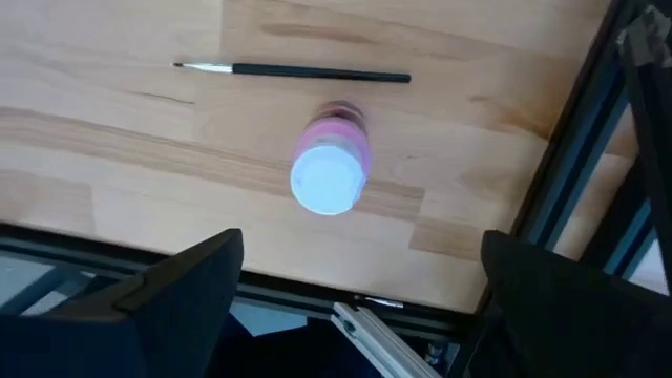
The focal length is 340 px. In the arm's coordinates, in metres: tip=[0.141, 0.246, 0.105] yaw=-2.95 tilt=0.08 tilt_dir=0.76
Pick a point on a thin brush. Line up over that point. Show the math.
Thin brush: at (305, 72)
Where the gripper would land: (364, 142)
Offset right in the image ≈ -0.037 m
Offset up in the image ≈ 0.042 m
Image right, in the arm's axes = (cos(yaw), sin(yaw)) = (cos(-2.95), sin(-2.95)) = (-0.982, -0.190)
Image up, in the arm's axes = (-sin(yaw), cos(yaw)) = (0.190, -0.982)
Move = offset right · image right + offset up · image up = -0.037 · (-0.982, -0.190) + 0.042 · (0.190, -0.982) = (0.044, -0.034) m
New position = tip + move = (0.141, 0.246) + (0.044, -0.034) = (0.185, 0.212) m
Length of the move = √(0.044² + (-0.034)²) = 0.056 m
Lined up before the move (within 0.02 m)? 0.056 ≥ 0.02, so no
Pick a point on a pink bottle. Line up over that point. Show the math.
Pink bottle: at (328, 167)
Where the gripper would land: (364, 142)
Offset right in the image ≈ -0.014 m
Offset up in the image ≈ 0.019 m (measured parallel to the ground, though from here the point appears below the landing spot)
Image right, in the arm's axes = (cos(yaw), sin(yaw)) = (cos(-2.95), sin(-2.95)) = (-0.982, -0.190)
Image up, in the arm's axes = (-sin(yaw), cos(yaw)) = (0.190, -0.982)
Move = offset right · image right + offset up · image up = -0.014 · (-0.982, -0.190) + 0.019 · (0.190, -0.982) = (0.017, -0.016) m
New position = tip + move = (0.141, 0.246) + (0.017, -0.016) = (0.158, 0.230) m
Length of the move = √(0.017² + (-0.016)²) = 0.023 m
Lined up before the move (within 0.02 m)? 0.023 ≥ 0.02, so no
